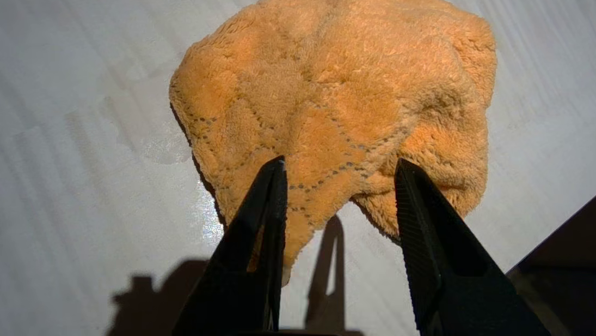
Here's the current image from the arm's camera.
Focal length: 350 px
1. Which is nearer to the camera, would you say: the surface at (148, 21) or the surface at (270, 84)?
That would be the surface at (270, 84).
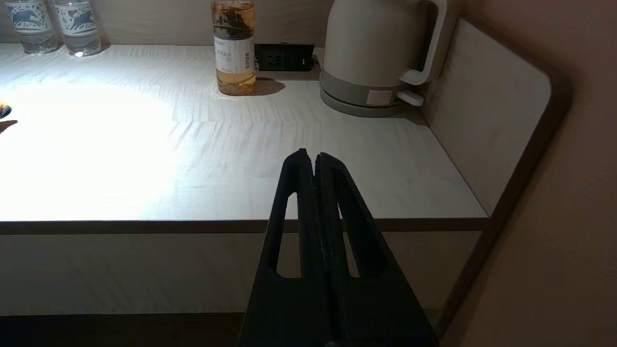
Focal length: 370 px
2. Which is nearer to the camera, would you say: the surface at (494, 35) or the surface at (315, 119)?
That would be the surface at (494, 35).
